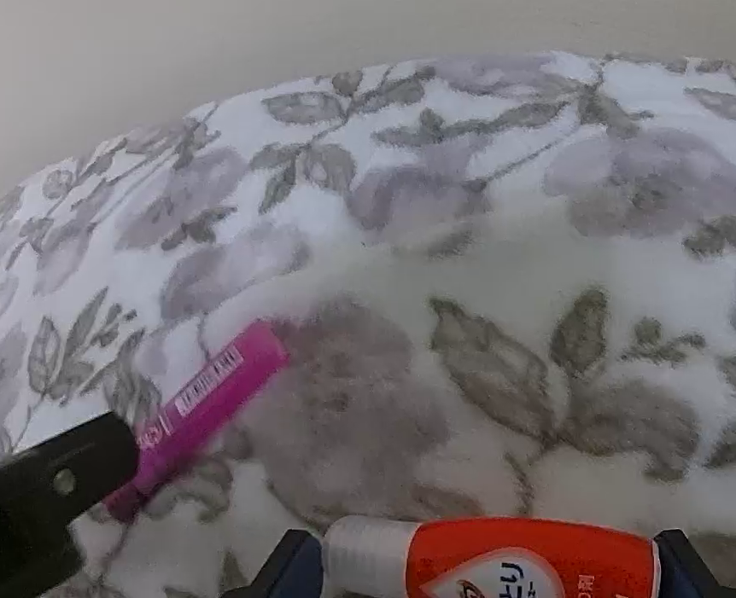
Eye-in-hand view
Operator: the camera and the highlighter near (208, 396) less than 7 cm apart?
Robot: no
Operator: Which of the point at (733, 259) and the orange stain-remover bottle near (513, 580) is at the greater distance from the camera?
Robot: the point at (733, 259)
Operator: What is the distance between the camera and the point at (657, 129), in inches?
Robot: approx. 7.1 in
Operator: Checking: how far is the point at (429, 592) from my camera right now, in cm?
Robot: approx. 9.6 cm
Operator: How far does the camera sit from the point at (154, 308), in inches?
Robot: approx. 8.0 in
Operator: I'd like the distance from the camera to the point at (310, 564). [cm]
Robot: approx. 10.2 cm
